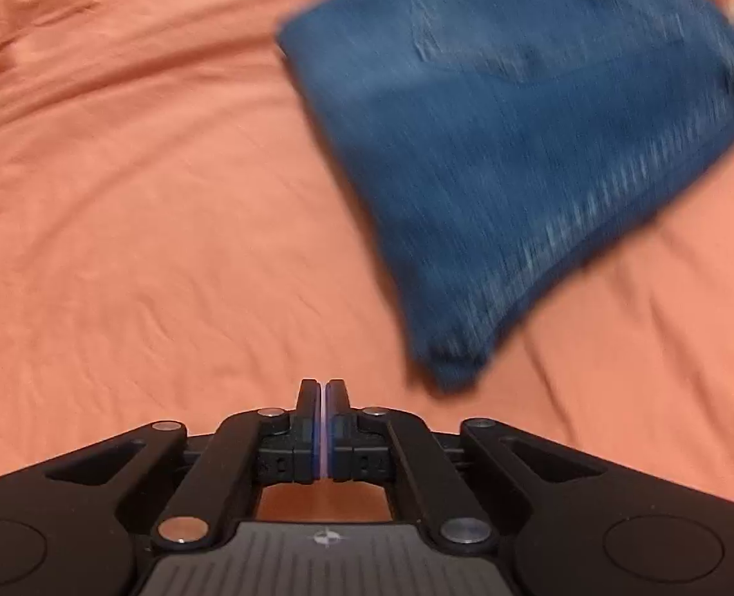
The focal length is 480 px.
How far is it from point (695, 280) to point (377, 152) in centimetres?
16.0

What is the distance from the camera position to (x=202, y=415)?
0.662 ft

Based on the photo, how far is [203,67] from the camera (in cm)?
33.6

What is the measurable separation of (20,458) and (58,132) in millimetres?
266

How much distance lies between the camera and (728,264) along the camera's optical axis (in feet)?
0.544

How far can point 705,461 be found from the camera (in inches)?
5.22

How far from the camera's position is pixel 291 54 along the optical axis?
0.304 metres

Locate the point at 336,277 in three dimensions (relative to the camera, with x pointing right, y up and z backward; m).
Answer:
(-0.014, 0.010, -0.220)

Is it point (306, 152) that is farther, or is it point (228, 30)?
point (228, 30)

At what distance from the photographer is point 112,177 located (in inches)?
11.16

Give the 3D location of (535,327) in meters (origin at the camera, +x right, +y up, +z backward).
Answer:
(0.066, -0.012, -0.179)

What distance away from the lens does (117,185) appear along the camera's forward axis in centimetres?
27.9

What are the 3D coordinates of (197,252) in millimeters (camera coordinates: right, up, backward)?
(-91, 24, -244)

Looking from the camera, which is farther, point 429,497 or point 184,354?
point 184,354

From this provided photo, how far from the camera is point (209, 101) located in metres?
0.305

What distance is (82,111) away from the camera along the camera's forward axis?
0.325 metres

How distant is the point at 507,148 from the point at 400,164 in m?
0.051

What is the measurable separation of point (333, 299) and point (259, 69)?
21.0 centimetres

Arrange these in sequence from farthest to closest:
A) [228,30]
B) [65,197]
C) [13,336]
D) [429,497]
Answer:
[228,30], [65,197], [13,336], [429,497]

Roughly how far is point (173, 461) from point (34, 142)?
0.376 m

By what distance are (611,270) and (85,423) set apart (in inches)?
10.27

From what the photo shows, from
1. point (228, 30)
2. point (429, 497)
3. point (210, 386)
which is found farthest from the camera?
point (228, 30)

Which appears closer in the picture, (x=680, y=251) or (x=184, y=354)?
(x=680, y=251)
